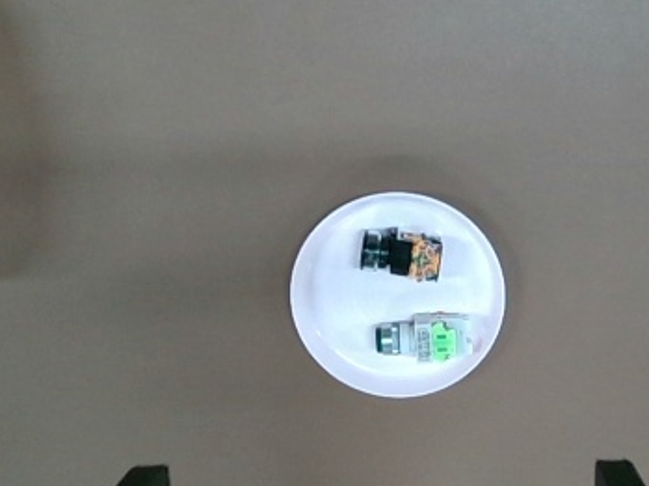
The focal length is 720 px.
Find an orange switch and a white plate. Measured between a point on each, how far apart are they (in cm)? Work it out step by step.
Orange switch: at (398, 256), depth ≈ 60.7 cm
White plate: at (333, 324), depth ≈ 63.8 cm
Offset across the image ≈ 8.6 cm
Depth offset = 63.8 - 60.7 = 3.1 cm
Straight-line distance = √(offset across the image² + depth offset²) = √(8.6² + 3.1²) = 9.1 cm
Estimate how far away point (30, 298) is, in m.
0.64
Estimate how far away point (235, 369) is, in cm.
65.5
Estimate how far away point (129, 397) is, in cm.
66.3
